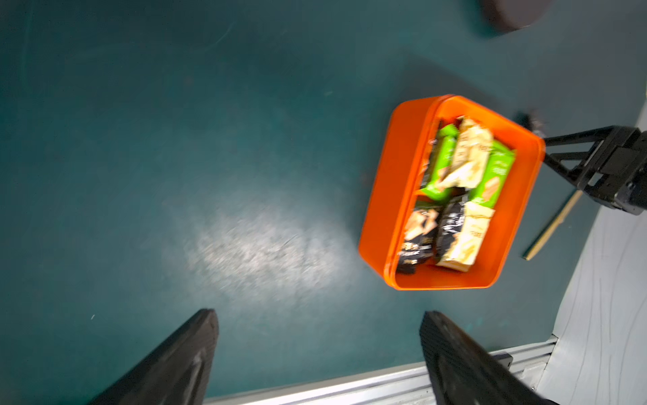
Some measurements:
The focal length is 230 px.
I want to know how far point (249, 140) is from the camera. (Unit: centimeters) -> 19.9
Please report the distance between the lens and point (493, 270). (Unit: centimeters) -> 29.8
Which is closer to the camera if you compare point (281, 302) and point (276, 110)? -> point (276, 110)
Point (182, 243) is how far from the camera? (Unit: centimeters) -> 19.8
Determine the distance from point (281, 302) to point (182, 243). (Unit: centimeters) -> 11.7
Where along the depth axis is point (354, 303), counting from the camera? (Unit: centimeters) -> 29.0
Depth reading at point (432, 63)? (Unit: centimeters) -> 24.9
